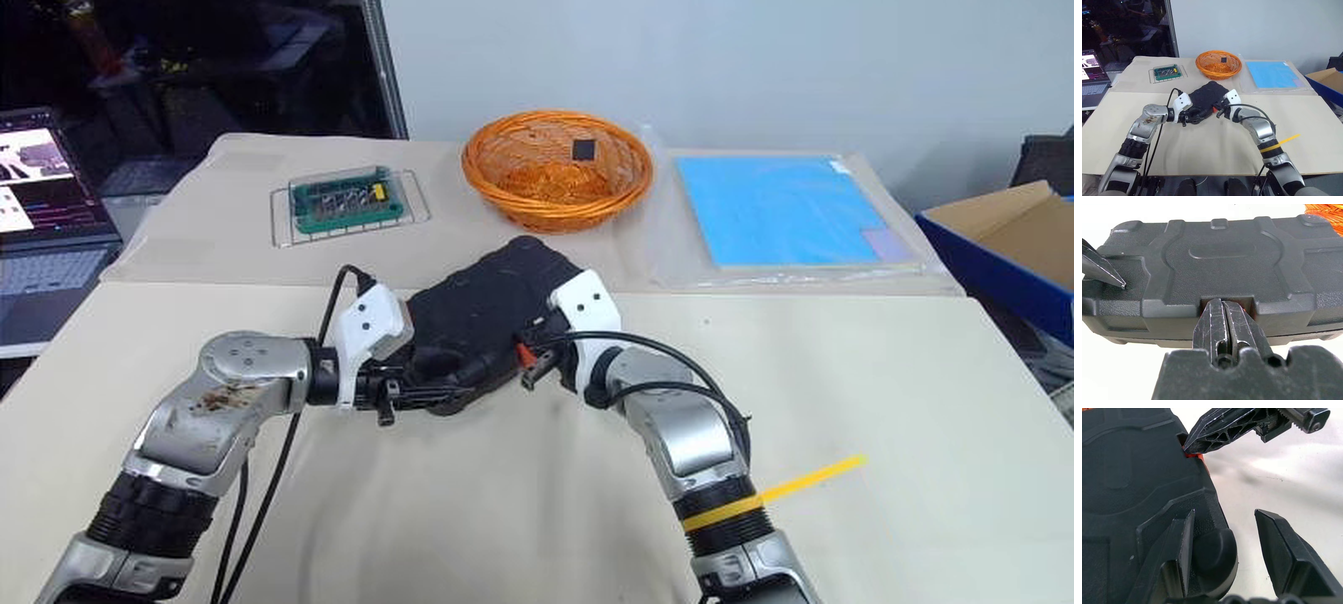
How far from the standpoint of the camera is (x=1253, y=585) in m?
0.124

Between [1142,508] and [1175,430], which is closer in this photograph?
[1142,508]

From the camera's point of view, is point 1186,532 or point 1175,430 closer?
point 1186,532

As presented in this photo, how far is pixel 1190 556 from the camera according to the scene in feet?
0.283

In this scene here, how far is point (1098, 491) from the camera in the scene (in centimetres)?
11.6

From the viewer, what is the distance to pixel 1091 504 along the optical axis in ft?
0.360

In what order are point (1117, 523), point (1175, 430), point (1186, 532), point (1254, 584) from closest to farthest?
point (1186, 532)
point (1117, 523)
point (1254, 584)
point (1175, 430)

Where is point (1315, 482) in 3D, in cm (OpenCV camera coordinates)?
(11.8, -2.7, 18.1)

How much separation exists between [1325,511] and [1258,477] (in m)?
0.078

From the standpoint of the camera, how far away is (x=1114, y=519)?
10.3 cm

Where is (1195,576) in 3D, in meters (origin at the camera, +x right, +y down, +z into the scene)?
(-0.009, 0.038, 0.086)

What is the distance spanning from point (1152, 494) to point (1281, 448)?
18.3 cm

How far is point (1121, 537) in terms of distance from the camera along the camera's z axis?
9.6 centimetres

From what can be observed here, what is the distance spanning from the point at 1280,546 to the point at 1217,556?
0.108 ft

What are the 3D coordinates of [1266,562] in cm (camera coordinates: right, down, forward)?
(3.0, 3.2, 8.9)

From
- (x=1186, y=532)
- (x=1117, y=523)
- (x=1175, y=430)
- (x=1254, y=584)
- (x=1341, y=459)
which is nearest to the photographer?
(x=1186, y=532)

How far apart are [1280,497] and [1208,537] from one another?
114 mm

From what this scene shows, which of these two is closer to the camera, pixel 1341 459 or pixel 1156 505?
pixel 1156 505

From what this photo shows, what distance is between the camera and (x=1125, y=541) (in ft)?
0.312

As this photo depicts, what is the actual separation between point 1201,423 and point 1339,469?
0.569 ft

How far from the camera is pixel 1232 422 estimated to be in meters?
0.117

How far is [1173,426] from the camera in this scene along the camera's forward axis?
0.151 metres

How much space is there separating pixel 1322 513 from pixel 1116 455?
20.1 cm
